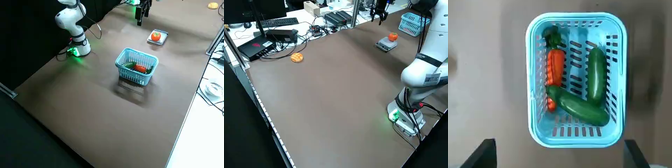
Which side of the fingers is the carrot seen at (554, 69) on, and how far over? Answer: Left 39 mm.
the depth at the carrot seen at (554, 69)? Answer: Approximately 547 mm.
